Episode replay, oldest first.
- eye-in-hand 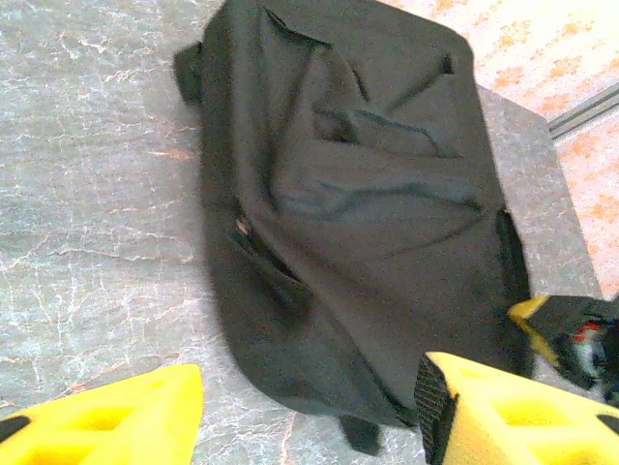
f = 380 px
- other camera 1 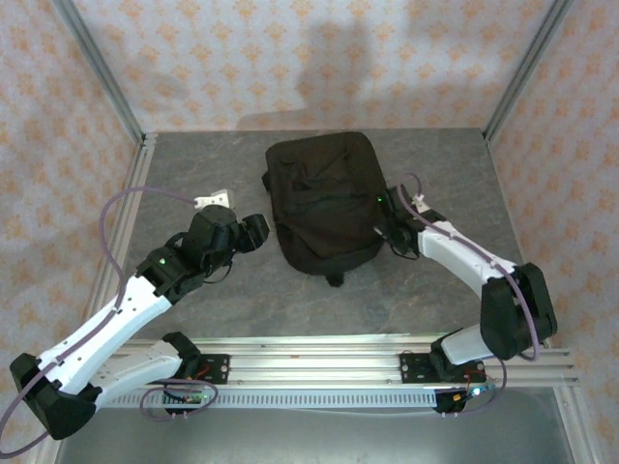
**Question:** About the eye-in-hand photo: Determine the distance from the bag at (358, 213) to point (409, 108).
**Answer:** approximately 0.115 m

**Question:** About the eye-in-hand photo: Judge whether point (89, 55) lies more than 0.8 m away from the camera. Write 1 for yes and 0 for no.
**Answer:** 0

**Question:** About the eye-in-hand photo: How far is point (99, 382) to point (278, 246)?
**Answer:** approximately 0.158 m

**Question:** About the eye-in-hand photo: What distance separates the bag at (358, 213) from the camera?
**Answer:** approximately 0.331 m

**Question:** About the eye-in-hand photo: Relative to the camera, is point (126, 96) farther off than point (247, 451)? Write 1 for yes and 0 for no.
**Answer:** 1

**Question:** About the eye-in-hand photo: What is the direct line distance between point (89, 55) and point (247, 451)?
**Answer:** approximately 0.372 m

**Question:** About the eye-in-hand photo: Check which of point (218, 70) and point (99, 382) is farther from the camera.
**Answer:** point (218, 70)

